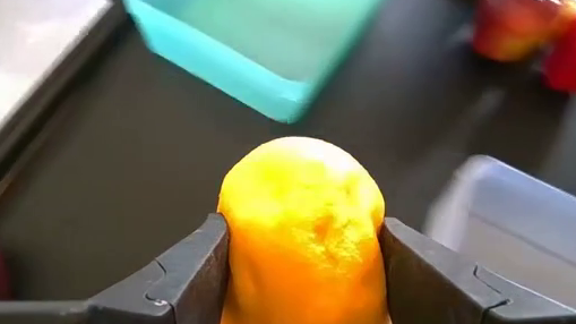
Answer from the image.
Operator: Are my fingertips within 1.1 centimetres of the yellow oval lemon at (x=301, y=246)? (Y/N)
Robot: N
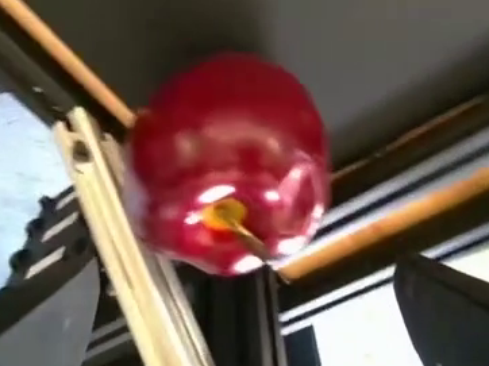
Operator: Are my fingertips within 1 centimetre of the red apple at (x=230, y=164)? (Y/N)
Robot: N
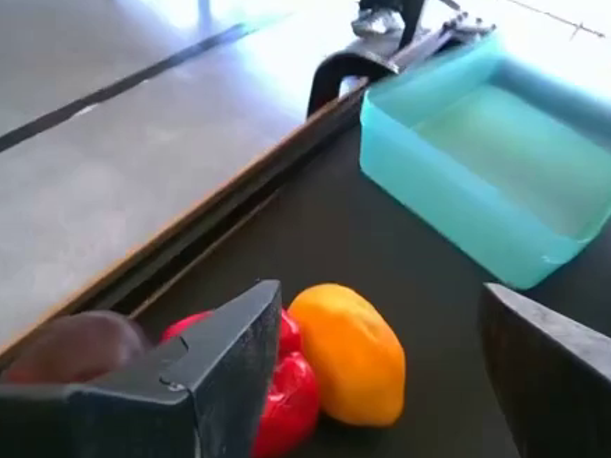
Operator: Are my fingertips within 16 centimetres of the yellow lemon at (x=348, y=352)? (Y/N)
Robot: Y
